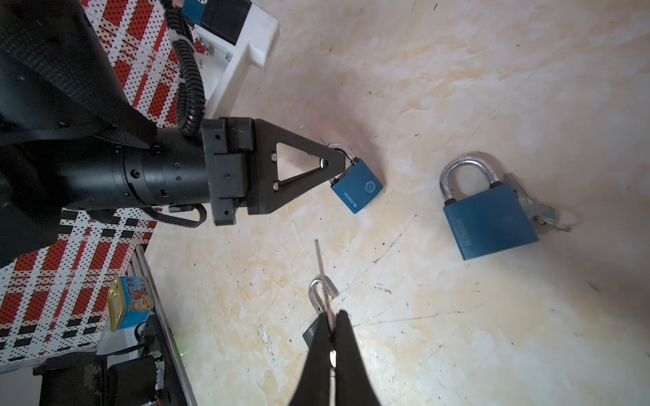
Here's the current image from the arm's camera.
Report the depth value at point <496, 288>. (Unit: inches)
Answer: Around 6.2in.
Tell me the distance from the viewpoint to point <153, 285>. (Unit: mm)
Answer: Close to 469mm.
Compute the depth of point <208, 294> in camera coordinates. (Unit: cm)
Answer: Point <208, 294> sits about 35.3cm away.
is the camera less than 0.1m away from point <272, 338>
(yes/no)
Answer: no
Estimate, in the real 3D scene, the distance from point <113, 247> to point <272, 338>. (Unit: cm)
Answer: Close to 52.5cm.
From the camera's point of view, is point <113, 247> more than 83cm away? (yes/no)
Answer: no
